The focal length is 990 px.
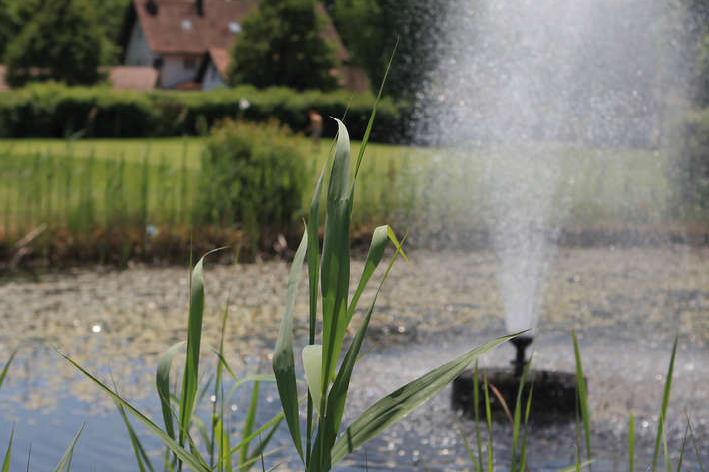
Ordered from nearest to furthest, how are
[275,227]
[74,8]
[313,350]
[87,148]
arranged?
[313,350]
[275,227]
[87,148]
[74,8]

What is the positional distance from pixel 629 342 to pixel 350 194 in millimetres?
6369

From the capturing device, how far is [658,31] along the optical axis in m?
18.7

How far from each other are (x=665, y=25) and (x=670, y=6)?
1.75m

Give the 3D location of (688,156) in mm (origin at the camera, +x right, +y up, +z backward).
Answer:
(4668, 1104, -13637)

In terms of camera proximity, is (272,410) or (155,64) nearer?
(272,410)

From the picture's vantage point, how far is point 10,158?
424 inches

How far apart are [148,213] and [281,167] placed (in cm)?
155

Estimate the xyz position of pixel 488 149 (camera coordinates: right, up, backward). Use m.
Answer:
(2.09, 1.35, -15.43)

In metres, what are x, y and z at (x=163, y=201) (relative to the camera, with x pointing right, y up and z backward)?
(-2.03, 0.37, -10.65)

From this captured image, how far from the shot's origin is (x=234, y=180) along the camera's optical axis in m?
11.0

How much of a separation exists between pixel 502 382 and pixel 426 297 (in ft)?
11.7

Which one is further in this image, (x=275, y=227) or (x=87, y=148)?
(x=87, y=148)

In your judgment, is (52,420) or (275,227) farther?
(275,227)

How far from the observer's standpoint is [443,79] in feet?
40.8

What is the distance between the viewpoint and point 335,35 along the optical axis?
5838 cm

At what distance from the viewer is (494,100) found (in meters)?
11.8

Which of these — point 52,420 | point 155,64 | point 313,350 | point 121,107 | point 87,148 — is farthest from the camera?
point 155,64

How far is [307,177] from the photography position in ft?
36.6

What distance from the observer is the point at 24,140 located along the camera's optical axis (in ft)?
107

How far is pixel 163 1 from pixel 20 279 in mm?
54308

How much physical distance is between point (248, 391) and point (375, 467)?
1.93 metres

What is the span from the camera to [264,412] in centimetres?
560
